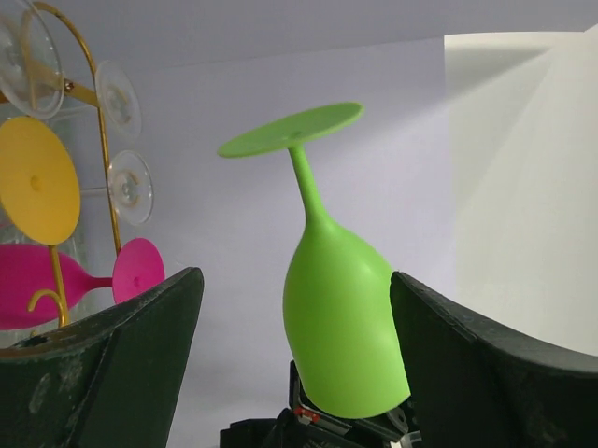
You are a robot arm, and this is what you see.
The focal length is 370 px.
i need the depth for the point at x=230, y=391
around 87.9 cm
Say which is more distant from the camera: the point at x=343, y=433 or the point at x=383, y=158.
the point at x=383, y=158
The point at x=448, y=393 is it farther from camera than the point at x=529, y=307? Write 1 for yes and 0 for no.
0
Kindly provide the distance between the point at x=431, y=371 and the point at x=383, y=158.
around 79.1 cm
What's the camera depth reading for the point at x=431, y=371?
around 11.0 cm
